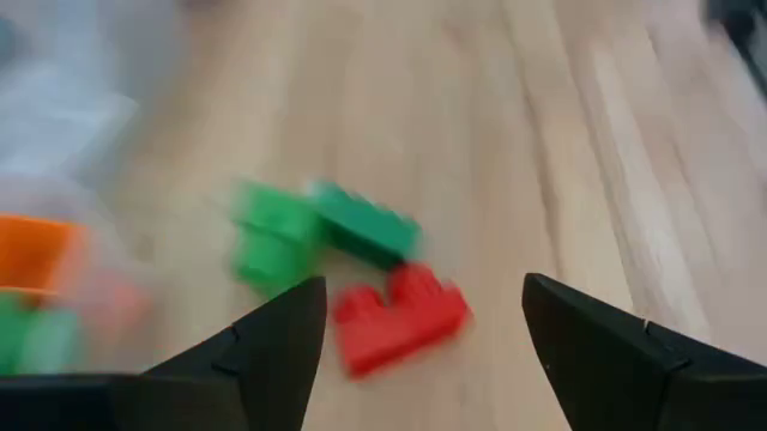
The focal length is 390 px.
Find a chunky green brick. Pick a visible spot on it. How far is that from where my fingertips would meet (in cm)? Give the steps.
Where the fingertips would meet: at (422, 287), depth ≈ 11.0 cm
Chunky green brick: at (374, 234), depth ≈ 20.7 cm
Ahead = object depth - fingertip depth = 20.7 - 11.0 = 9.7 cm
Right of the fingertips ≈ -1.7 cm
Down from the fingertips ≈ -1.2 cm
Distance = √(ahead² + right² + down²) = √(9.7² + (-1.7)² + (-1.2)²) = 9.9 cm
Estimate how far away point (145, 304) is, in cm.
20.2
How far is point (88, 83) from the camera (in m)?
0.24
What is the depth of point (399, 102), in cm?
30.3
